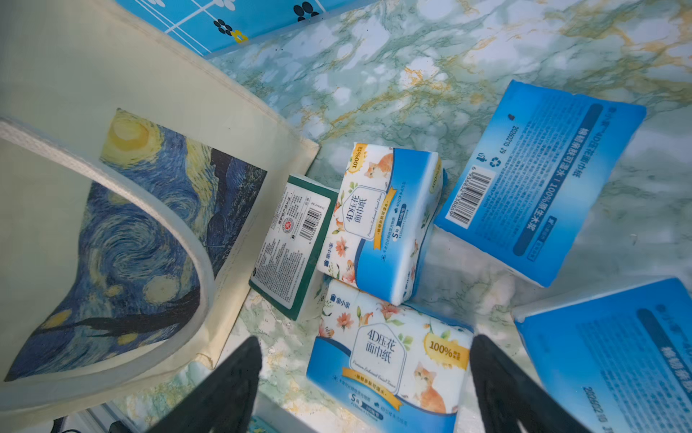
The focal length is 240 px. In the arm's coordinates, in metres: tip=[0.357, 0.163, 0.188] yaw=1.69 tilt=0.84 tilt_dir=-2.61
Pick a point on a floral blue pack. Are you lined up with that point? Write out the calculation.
Floral blue pack: pixel (389, 360)
Where the gripper would land if it went straight down: (419, 318)
Offset right in the image ~ -0.026 m
Offset up in the image ~ -0.030 m
Image right, in the arm's axes = (cos(yaw), sin(yaw)) = (cos(1.69), sin(1.69)) = (-0.119, 0.993)
Image up, in the arm's axes = (-sin(yaw), cos(yaw)) = (-0.993, -0.119)
Move = offset right * image right + offset up * image up = -0.026 * (-0.119, 0.993) + (-0.030) * (-0.993, -0.119) = (0.033, -0.022) m
Target = tip + move = (0.357, 0.163) + (0.033, -0.022) = (0.390, 0.141) m
Length of the move = sqrt(0.033**2 + (-0.022)**2) = 0.040 m
Lined up (within 0.02 m)? 0.040 >= 0.02, so no
